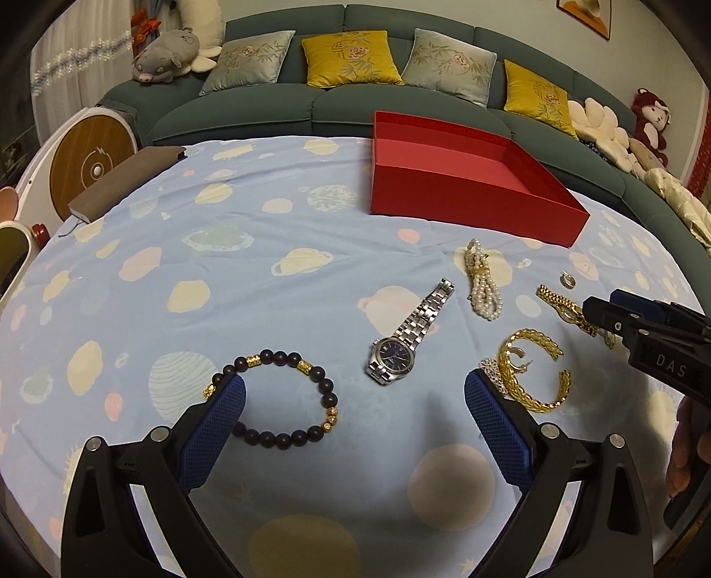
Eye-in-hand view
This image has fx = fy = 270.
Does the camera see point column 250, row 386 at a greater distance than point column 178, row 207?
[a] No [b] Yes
[a]
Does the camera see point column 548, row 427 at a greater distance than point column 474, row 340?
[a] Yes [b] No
[b]
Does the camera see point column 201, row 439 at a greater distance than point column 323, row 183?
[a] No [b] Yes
[a]
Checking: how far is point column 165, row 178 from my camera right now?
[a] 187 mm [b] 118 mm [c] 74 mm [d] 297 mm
[d]
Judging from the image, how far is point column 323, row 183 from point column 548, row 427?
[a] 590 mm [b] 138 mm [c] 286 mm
[c]
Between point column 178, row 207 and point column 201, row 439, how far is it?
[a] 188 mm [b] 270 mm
[b]
